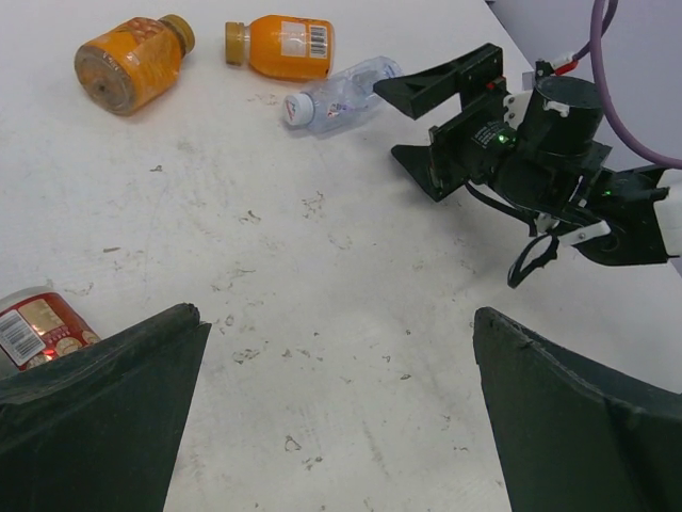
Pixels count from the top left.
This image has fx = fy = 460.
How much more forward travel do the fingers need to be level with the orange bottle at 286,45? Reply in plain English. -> Something like 40.9cm.
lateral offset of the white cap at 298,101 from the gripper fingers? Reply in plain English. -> 5.3cm left or so.
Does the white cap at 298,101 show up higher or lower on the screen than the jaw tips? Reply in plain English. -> The white cap at 298,101 is higher in the 2D image.
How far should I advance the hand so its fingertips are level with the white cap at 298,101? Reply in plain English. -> The white cap at 298,101 is 34.6cm ahead.
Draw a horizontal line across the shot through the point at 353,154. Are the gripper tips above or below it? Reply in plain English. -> The gripper tips appear below the point at 353,154 in the shot.
